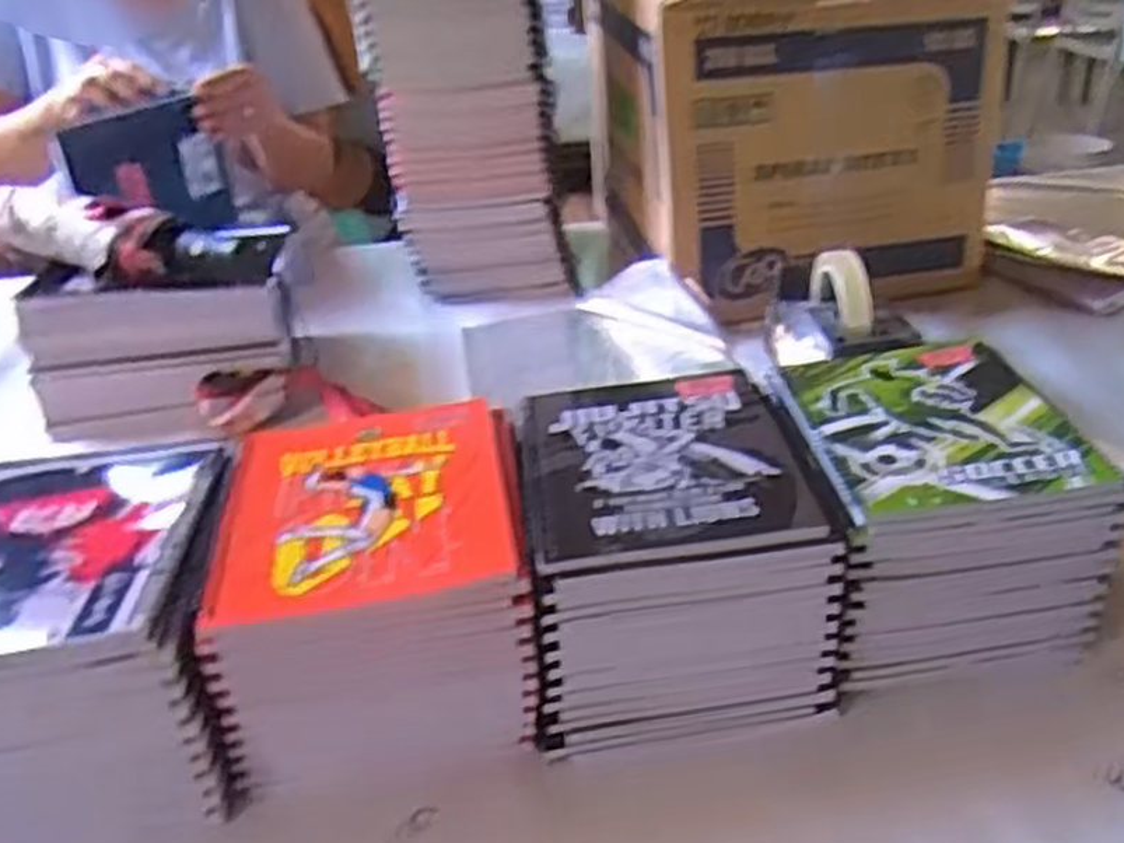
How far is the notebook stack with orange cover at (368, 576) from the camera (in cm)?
60.4
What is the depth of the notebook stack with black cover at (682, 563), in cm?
62.6
